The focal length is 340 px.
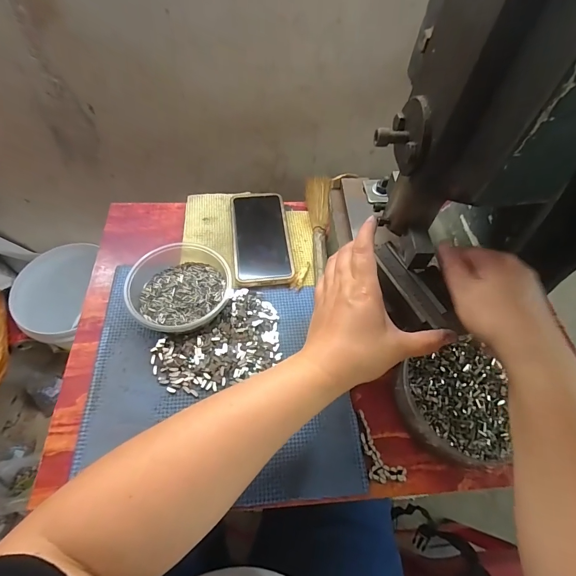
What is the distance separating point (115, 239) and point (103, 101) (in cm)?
29.1

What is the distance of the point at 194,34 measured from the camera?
1.617 feet

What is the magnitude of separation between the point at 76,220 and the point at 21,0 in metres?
0.50

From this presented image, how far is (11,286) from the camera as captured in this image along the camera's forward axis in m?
0.86

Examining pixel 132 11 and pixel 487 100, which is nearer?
pixel 487 100

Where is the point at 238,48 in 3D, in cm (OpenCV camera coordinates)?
(-7.3, -35.2, 50.3)

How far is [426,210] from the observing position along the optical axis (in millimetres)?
316

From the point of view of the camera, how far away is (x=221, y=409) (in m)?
0.25

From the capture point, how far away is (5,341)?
851 millimetres

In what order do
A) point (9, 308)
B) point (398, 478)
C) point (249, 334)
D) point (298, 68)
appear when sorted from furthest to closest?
point (9, 308), point (298, 68), point (249, 334), point (398, 478)

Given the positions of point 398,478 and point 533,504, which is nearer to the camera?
point 533,504

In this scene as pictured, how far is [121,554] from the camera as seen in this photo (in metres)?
0.20

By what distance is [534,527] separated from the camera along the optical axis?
25.8 centimetres

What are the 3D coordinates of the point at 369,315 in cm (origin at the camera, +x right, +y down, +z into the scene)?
(6.7, 2.2, 28.1)

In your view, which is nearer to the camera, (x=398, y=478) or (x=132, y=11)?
(x=398, y=478)

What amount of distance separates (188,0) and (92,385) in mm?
502

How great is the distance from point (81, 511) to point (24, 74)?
69.3 cm

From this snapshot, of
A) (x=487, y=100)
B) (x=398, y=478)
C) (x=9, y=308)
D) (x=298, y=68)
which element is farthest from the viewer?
(x=9, y=308)

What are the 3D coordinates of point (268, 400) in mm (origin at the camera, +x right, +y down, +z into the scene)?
(-15, 84, 257)

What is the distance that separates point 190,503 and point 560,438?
10.05 inches

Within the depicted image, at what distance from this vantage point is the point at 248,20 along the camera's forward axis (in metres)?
0.47

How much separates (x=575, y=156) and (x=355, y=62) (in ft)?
1.30

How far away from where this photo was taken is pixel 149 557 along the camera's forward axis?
215 millimetres
